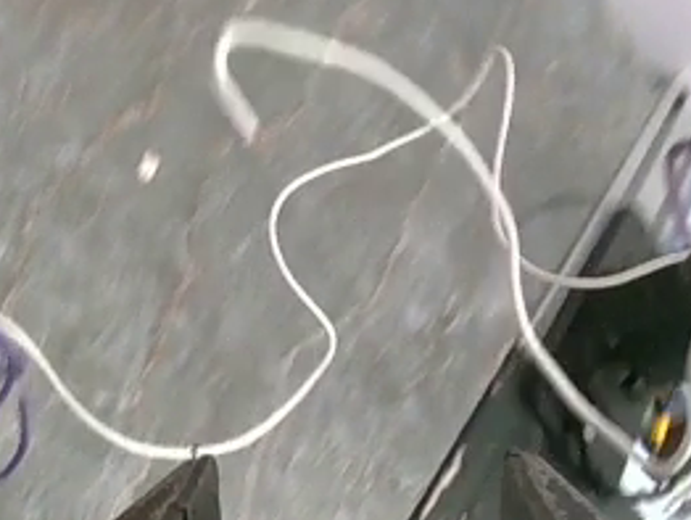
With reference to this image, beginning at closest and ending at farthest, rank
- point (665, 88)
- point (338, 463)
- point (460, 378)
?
point (338, 463)
point (460, 378)
point (665, 88)

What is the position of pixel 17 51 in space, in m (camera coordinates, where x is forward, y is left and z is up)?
(0.303, 0.093, 0.059)

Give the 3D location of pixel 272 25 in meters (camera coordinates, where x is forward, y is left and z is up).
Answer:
(0.401, 0.027, 0.088)

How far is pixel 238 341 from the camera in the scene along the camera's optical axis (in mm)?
328

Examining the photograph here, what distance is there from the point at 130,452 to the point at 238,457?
3.9 cm

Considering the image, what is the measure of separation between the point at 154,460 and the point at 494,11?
35.6 centimetres

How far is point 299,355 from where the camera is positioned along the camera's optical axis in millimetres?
347

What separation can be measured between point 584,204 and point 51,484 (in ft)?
1.238

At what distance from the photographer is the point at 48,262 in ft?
0.931

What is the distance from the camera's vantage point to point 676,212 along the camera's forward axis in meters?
0.652

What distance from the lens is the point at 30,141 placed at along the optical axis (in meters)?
0.294

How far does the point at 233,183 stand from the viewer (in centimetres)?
35.3

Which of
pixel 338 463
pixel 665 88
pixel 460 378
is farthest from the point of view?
pixel 665 88

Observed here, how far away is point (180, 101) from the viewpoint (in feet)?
1.140

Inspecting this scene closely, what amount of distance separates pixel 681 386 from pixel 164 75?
0.944ft

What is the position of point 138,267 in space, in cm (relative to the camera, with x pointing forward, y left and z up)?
(30.7, 6.1, -0.3)

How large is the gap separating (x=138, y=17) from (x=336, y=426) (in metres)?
0.149

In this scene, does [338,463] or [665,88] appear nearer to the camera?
[338,463]

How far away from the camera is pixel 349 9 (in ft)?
1.469

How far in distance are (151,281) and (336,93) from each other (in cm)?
14.1

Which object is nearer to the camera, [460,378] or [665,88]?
[460,378]

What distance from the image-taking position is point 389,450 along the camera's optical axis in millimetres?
365
